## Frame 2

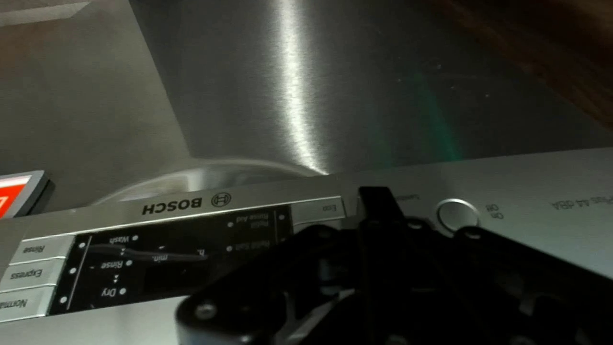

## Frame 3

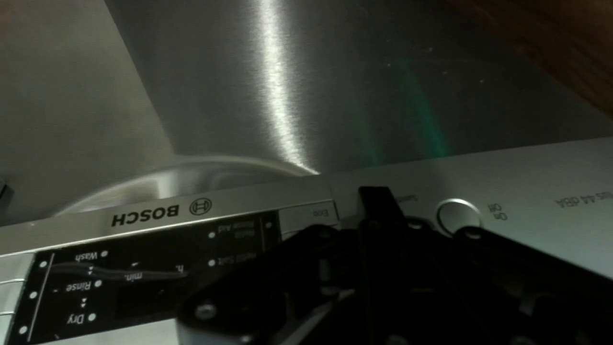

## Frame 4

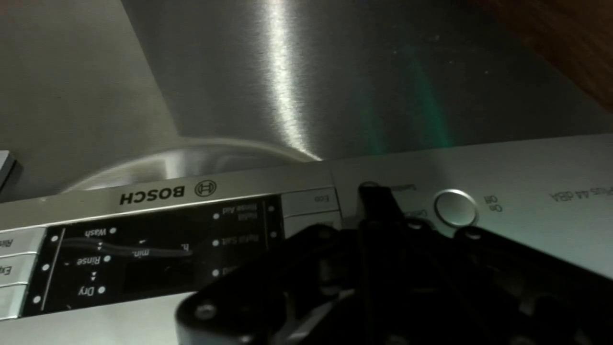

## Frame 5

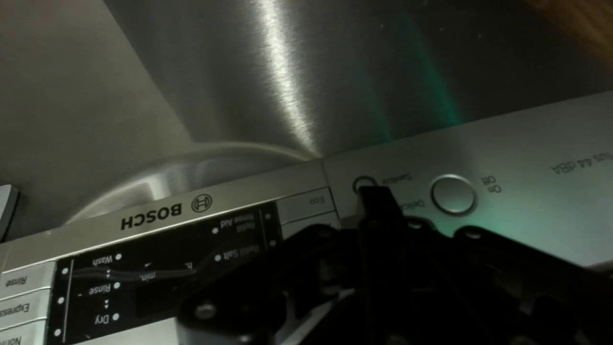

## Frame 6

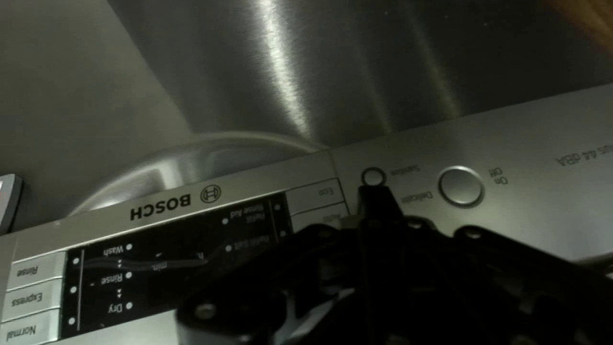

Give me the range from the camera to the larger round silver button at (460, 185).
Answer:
18.1 centimeters
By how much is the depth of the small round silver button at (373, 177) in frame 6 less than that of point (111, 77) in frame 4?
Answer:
12.1 centimeters
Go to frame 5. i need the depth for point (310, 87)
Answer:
26.6 centimeters
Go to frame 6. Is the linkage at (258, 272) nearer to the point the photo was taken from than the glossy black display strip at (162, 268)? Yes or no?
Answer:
Yes
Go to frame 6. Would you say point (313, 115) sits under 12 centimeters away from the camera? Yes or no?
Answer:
No
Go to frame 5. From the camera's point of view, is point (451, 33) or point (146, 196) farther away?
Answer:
Point (451, 33)
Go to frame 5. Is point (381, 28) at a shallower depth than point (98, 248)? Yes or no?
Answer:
No
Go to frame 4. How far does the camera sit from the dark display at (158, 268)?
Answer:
16.6 centimeters
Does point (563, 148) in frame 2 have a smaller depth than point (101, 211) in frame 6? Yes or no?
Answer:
No
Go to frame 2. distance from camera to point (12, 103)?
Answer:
36.6 centimeters
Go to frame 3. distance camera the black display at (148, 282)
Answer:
16.1 centimeters
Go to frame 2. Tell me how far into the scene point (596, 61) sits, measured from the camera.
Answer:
36.6 centimeters
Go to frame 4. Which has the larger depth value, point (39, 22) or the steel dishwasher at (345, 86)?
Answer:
Point (39, 22)
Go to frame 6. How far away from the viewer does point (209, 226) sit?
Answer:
18.5 centimeters
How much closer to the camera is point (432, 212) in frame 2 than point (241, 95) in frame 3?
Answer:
10.4 centimeters
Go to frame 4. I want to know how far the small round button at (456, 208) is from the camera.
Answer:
18.2 centimeters
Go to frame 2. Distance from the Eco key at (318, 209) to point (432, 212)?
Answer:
6.2 centimeters
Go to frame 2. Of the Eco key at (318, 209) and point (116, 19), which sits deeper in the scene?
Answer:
Point (116, 19)
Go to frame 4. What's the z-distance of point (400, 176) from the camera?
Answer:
19.4 centimeters
